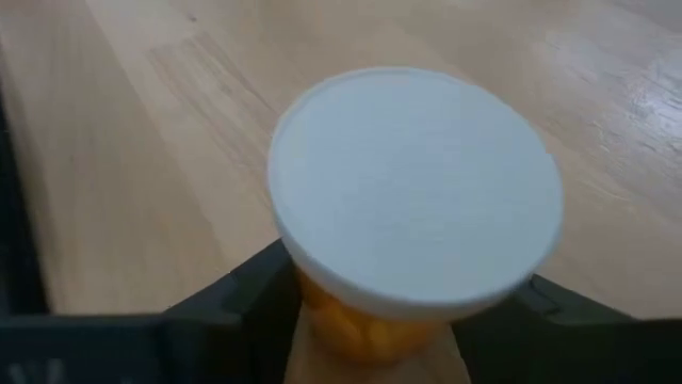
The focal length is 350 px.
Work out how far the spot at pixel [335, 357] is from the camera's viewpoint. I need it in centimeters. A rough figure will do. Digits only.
9
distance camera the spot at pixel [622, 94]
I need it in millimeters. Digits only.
162
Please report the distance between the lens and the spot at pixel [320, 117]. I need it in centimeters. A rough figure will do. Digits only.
6
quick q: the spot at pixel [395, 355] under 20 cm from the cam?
yes
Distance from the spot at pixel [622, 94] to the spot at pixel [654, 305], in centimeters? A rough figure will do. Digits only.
11
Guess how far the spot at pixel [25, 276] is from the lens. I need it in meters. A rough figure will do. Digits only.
0.10
